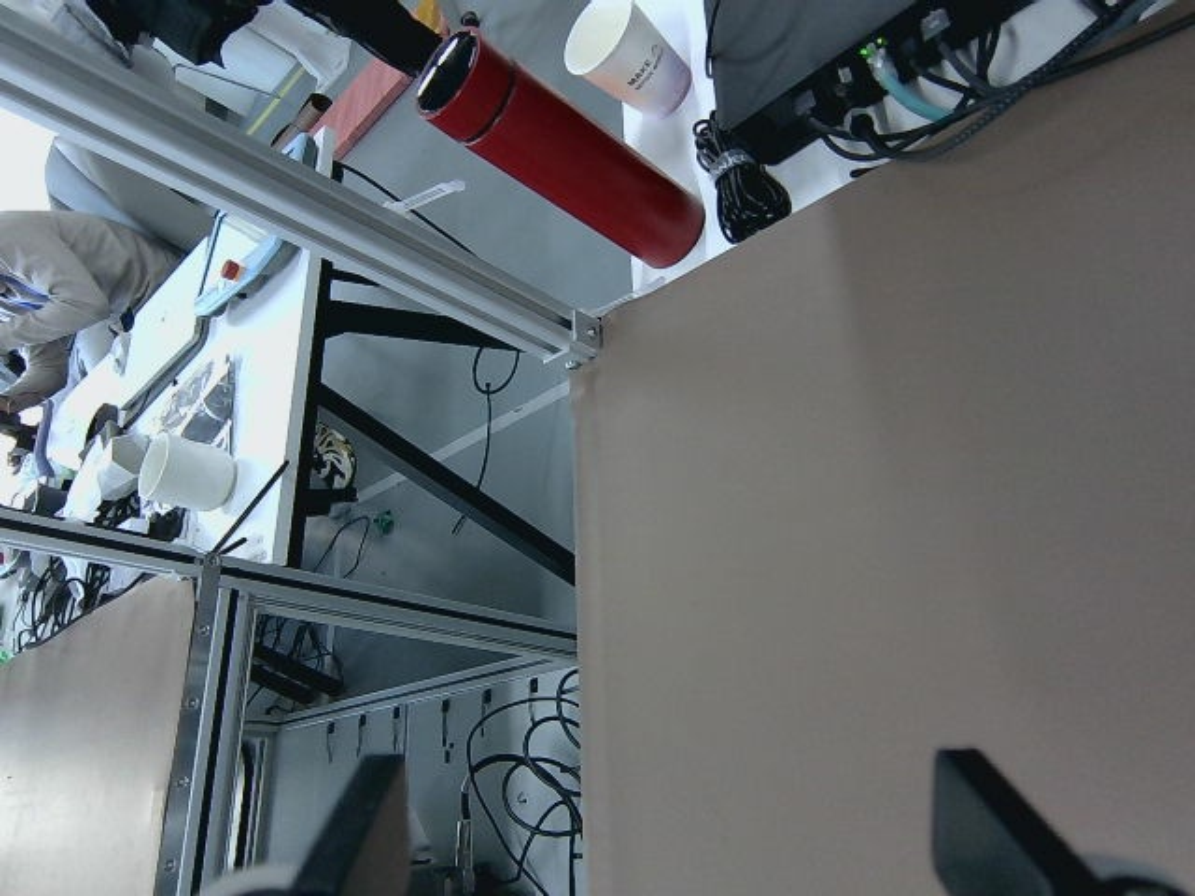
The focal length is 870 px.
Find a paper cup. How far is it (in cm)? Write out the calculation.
Position in the image: (189, 475)
Edge pixels: (180, 507), (194, 443)
Apparent span = √((194 - 180)² + (507 - 443)²) = 66 px
True span ≈ 8.0 cm
Depth = focal length × true span / apparent span = 870 × 8.0 / 66 = 105.5 cm
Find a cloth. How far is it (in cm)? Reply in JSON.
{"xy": [77, 269], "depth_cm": 163.7}
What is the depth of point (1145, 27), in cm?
40.0
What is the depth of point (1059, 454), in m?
0.38
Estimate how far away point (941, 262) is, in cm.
44.0
